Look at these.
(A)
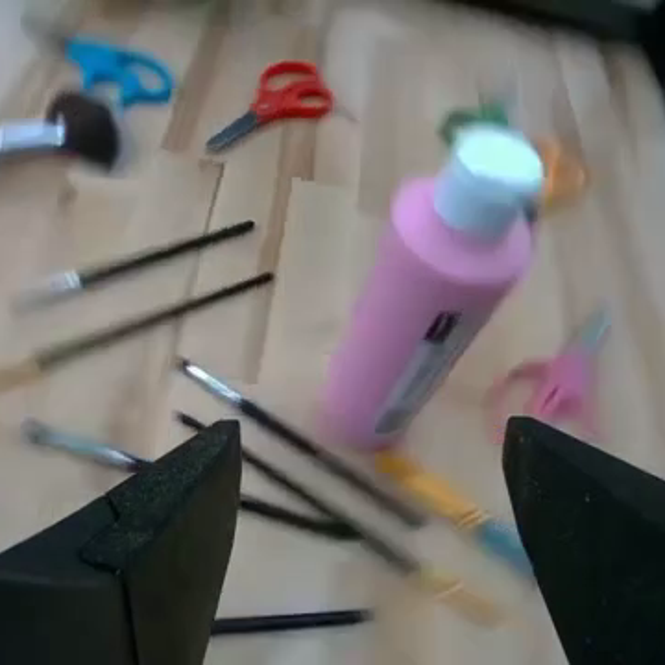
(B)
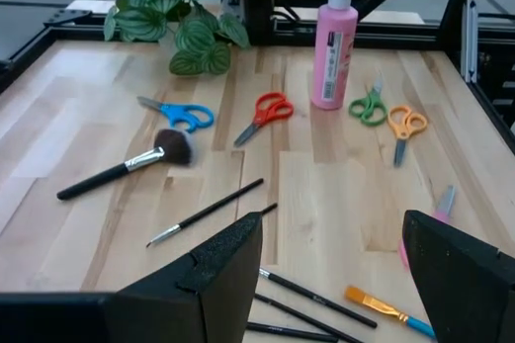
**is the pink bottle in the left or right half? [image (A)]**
right

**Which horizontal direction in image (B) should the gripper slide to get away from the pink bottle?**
left

